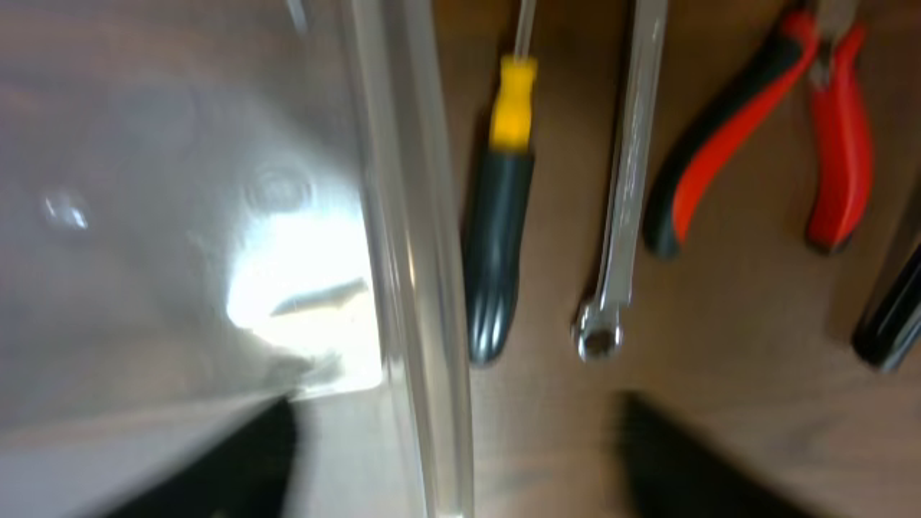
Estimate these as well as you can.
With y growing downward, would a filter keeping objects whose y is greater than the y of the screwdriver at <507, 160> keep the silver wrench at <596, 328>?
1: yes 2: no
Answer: 1: yes
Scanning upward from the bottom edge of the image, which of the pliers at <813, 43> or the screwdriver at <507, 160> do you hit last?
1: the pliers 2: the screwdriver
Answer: 1: the pliers
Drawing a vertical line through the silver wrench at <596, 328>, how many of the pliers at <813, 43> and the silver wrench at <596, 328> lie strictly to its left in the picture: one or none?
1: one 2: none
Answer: 2: none
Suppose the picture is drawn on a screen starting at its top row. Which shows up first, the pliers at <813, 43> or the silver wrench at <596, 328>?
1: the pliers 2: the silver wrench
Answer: 1: the pliers
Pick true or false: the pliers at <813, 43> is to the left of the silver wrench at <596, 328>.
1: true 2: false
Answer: 2: false
